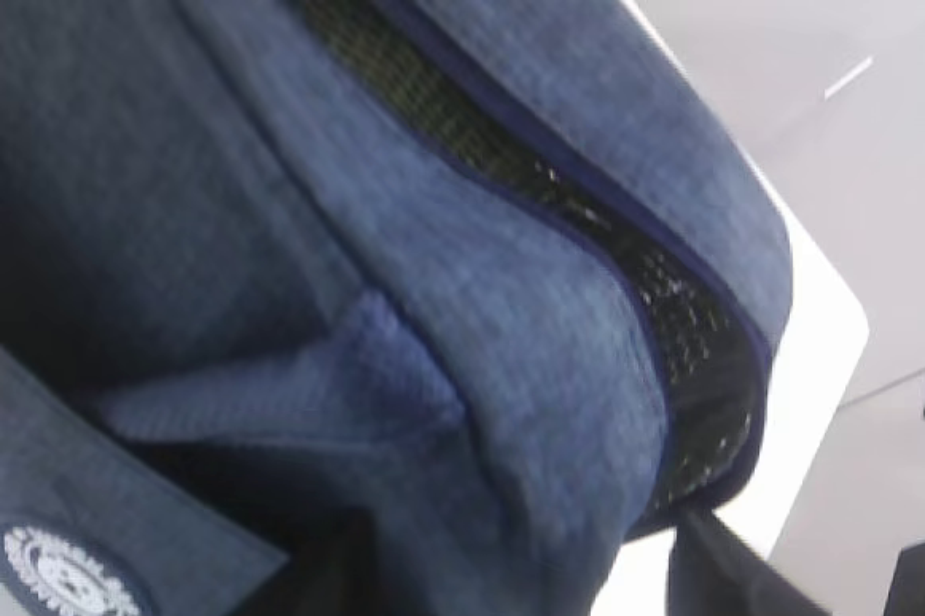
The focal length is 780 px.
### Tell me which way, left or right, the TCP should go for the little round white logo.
left

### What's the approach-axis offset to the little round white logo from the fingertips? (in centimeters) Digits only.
1.6

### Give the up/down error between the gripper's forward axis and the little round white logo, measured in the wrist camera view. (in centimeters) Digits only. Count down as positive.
+1.4

